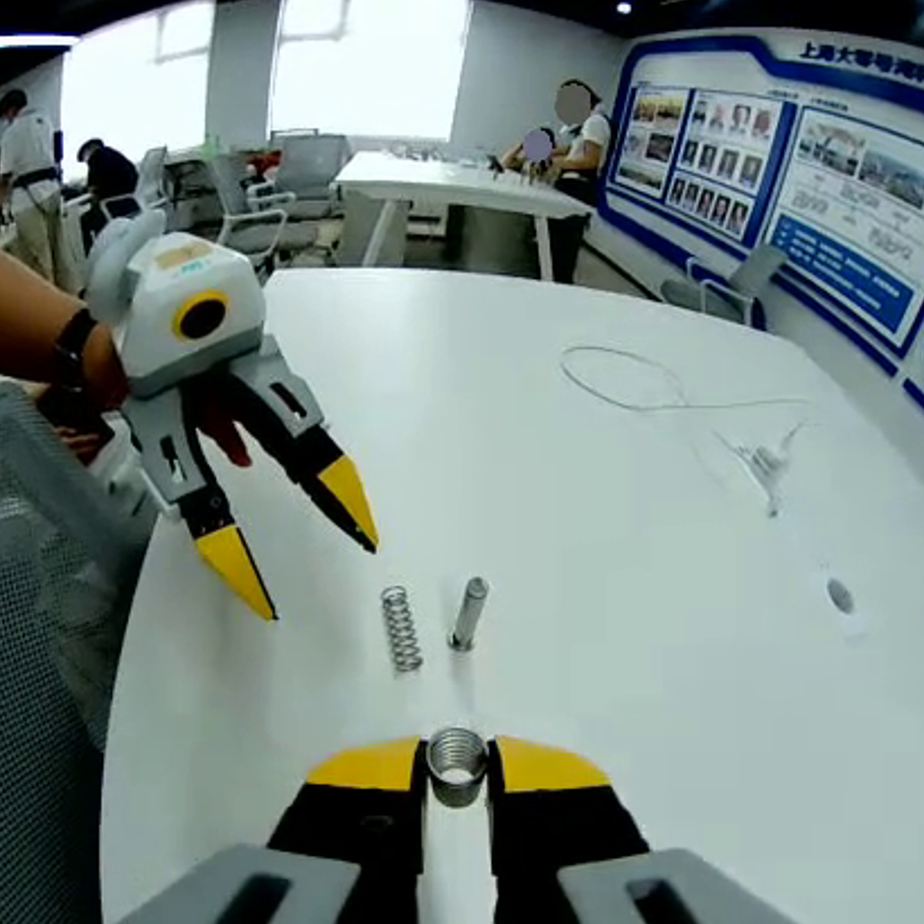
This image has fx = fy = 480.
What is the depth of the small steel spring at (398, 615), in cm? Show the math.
Actual span ≈ 5.2 cm
Opposite edges: (392, 586), (409, 670)
Apparent span = √((409 − 392)² + (670 − 586)²) = 86 px
Distance = focal length × actual span ÷ apparent span = 480 × 5.2 ÷ 86 = 29.0 cm
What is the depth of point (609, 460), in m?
0.43
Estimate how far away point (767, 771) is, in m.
0.24
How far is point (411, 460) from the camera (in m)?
0.39
